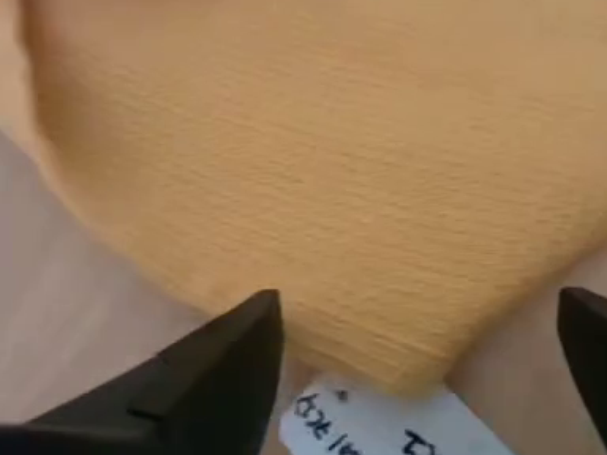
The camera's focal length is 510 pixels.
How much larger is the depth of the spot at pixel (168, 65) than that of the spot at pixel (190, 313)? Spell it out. twenty-three millimetres
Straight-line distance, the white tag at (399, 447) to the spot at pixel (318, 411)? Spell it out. twenty millimetres
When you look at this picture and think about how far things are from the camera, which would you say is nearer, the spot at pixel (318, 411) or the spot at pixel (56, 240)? the spot at pixel (318, 411)
